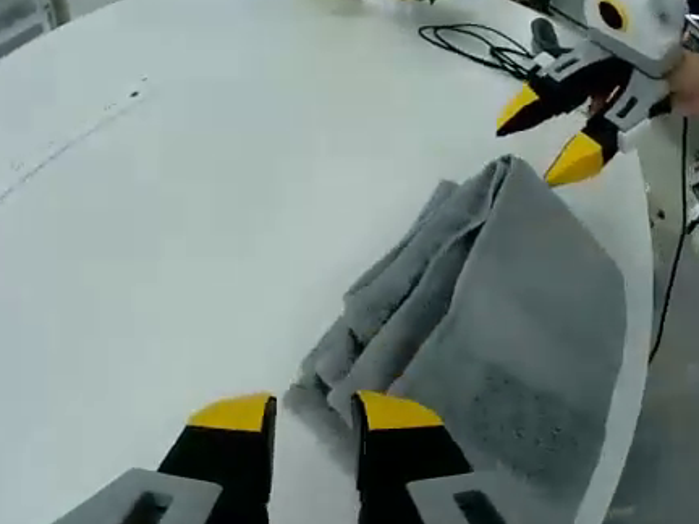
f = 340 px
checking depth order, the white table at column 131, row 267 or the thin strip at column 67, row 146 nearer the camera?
the white table
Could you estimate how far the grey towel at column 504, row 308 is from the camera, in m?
0.174 meters
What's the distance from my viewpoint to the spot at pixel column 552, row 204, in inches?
7.6 inches
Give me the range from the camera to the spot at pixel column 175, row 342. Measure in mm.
178 millimeters
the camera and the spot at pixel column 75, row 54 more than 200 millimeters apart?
yes
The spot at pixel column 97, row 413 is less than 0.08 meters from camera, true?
no
